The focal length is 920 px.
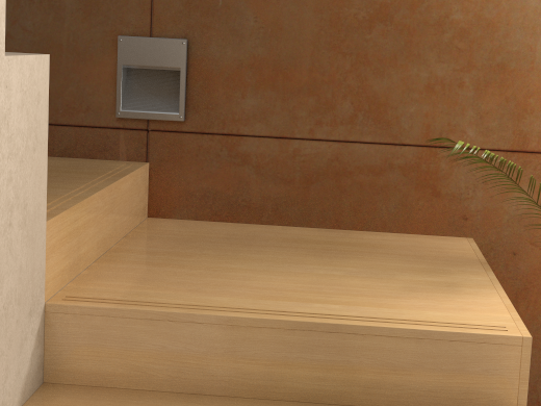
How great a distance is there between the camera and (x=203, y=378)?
80.1 inches

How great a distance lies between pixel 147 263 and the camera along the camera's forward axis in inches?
95.3

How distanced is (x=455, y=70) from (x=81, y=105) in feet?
3.92

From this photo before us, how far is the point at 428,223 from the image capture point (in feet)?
9.64

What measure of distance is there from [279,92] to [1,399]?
1420mm

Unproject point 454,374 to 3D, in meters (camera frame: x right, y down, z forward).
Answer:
(0.39, 0.36, 1.98)

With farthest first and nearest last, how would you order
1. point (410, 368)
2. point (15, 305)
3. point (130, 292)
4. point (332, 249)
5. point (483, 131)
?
point (483, 131), point (332, 249), point (130, 292), point (410, 368), point (15, 305)

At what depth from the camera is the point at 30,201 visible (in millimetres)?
1899

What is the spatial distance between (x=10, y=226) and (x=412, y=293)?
0.98 m

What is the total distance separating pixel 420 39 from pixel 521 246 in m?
0.73

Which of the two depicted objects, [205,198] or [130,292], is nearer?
[130,292]

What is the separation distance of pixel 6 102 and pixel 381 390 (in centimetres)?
98

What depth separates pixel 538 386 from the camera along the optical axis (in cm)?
300

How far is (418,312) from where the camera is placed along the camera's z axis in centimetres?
209

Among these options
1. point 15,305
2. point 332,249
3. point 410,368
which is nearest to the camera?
point 15,305

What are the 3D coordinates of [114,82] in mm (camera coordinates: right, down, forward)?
(-499, -386, 2954)

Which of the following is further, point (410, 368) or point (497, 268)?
point (497, 268)

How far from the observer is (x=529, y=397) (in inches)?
118

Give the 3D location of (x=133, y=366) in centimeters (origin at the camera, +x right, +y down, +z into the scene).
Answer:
(-30, 36, 205)

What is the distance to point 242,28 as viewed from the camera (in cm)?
289

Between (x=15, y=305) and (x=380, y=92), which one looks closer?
(x=15, y=305)

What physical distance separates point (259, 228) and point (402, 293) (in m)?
0.78

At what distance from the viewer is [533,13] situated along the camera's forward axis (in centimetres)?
280
